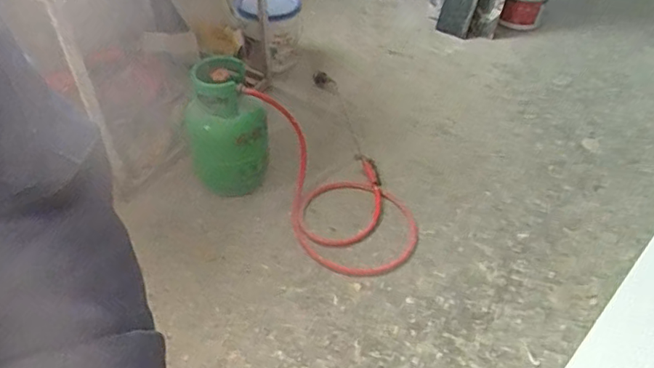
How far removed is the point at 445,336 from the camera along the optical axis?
1.389 meters

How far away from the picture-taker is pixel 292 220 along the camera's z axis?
5.442 feet

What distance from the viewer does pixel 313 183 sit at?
1720 millimetres

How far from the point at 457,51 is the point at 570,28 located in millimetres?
492

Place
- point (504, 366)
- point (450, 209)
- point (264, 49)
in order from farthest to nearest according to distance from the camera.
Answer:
point (264, 49) → point (450, 209) → point (504, 366)

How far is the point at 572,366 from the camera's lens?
43.1cm

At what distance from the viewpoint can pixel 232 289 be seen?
150.5 centimetres

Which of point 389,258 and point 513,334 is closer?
point 513,334

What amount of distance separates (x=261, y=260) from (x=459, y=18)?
5.285ft

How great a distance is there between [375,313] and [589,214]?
2.455 feet

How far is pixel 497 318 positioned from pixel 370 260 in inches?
15.33

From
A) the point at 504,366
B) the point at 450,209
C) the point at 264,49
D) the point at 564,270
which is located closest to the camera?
the point at 504,366

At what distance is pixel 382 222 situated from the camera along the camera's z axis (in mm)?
1646

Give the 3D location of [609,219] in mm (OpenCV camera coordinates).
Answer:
(857, 107, 1623)

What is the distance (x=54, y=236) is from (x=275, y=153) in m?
1.509

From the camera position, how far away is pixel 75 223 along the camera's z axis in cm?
32.6

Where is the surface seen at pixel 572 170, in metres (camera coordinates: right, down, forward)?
(0.808, -0.044, 1.762)

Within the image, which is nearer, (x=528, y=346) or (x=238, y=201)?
(x=528, y=346)

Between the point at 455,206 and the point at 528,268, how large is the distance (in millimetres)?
299

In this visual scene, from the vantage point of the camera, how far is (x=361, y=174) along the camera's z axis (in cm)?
180.5

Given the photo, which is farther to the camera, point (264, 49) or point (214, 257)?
point (264, 49)

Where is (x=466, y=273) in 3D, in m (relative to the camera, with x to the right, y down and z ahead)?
(0.397, 0.255, 1.517)

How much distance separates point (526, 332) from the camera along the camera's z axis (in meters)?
1.389
